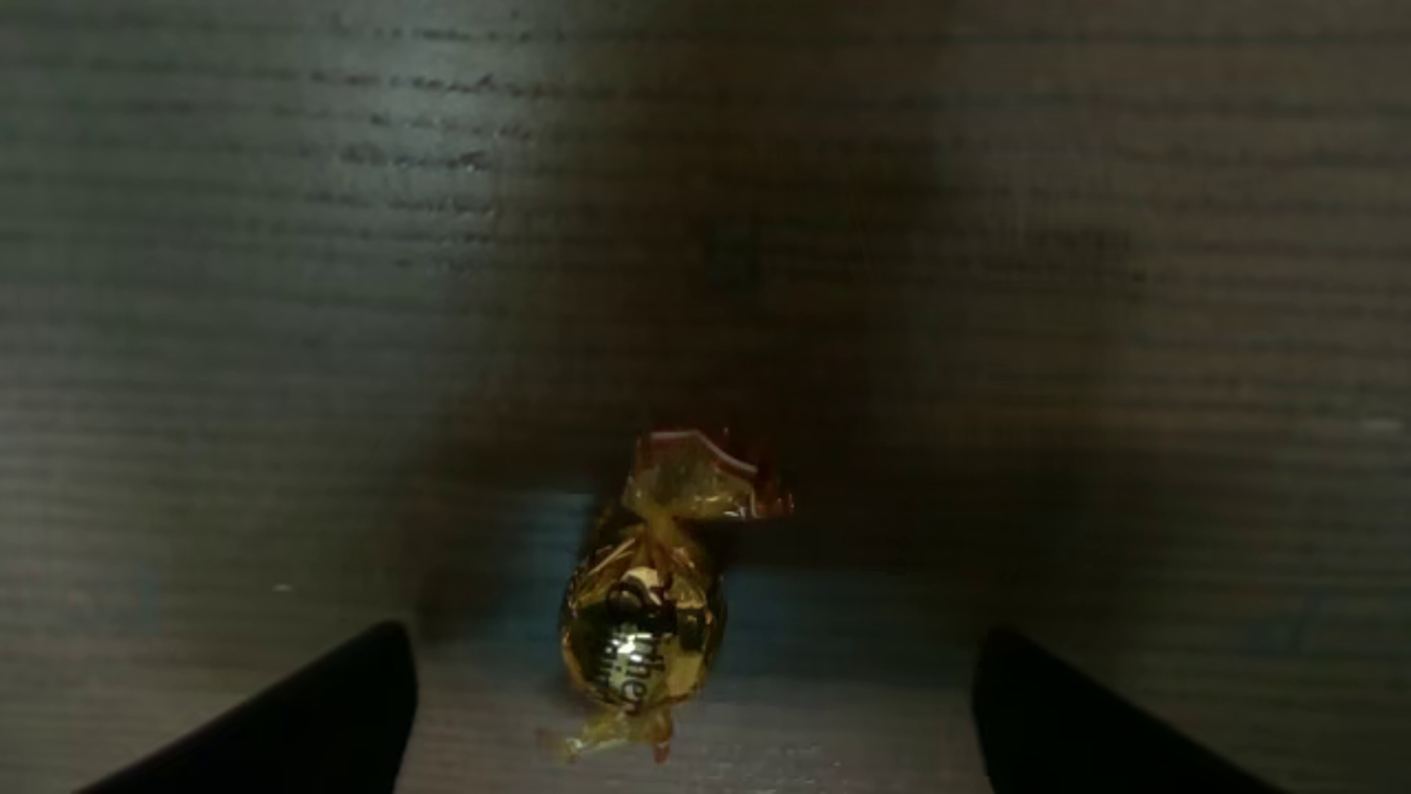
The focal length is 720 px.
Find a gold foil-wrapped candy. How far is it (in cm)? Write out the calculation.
Pixel: (642, 601)
Opposite edges: (578, 565), (720, 636)
Size in pixels = √((720 − 578)² + (636 − 565)²) = 159 px
True size ≈ 2.0 cm
Depth = focal length × true size ÷ size in pixels = 720 × 2.0 ÷ 159 = 9.1 cm
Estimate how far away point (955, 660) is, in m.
0.107
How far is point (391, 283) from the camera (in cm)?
8.8
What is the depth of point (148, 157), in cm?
8.3
